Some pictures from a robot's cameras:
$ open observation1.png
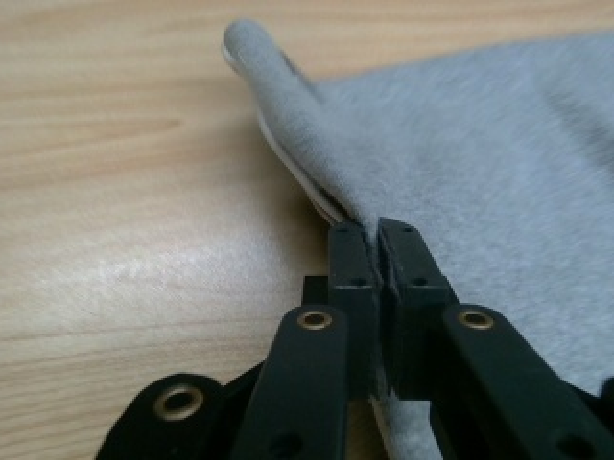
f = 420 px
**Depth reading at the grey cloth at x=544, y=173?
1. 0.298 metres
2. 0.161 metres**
2

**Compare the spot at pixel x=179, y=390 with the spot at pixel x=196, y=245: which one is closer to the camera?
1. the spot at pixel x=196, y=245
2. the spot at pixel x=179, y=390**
2

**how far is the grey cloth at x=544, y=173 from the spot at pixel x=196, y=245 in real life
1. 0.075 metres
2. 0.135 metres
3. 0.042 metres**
2

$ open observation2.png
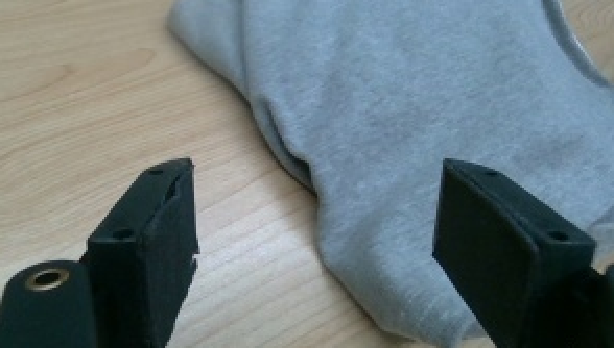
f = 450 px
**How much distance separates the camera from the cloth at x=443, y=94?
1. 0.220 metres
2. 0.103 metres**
1

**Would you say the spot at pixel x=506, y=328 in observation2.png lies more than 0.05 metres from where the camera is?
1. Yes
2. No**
1

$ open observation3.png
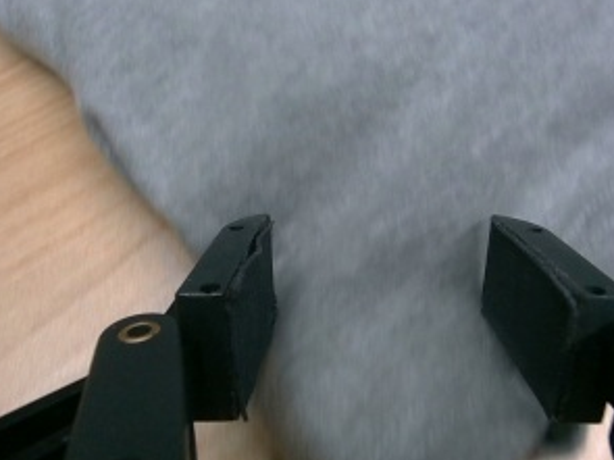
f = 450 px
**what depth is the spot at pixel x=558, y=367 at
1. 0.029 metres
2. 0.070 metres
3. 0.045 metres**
2

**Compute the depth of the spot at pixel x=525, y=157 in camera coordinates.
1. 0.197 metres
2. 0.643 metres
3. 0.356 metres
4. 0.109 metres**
4

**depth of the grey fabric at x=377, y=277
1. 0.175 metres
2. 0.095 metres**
2

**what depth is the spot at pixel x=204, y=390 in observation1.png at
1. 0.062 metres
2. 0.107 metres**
1

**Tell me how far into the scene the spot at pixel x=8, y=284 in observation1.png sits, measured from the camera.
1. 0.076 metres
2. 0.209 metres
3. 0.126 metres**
3

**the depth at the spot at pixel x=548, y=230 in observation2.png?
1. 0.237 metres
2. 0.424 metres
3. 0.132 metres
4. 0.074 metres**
4

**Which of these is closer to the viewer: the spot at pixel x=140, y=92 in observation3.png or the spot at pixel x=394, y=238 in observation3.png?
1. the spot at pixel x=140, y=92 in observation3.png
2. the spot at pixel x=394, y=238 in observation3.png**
2

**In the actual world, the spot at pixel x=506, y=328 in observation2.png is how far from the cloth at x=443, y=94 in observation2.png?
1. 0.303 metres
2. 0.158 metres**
2

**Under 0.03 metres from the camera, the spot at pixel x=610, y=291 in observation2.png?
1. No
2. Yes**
1

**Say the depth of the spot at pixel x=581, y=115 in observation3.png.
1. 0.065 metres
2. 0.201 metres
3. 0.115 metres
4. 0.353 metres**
3

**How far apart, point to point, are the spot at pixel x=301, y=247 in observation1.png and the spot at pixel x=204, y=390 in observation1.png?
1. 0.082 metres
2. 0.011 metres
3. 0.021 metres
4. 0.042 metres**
1

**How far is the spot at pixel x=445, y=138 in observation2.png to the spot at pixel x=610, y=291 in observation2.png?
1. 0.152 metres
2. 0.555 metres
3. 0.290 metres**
1

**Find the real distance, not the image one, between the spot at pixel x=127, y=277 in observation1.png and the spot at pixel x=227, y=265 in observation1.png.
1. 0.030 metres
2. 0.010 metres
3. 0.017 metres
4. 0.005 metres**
1

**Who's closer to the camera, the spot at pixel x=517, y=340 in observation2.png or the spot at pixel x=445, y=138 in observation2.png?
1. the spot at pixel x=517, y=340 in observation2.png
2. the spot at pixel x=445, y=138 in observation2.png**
1

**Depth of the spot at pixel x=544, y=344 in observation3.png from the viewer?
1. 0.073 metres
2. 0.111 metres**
1

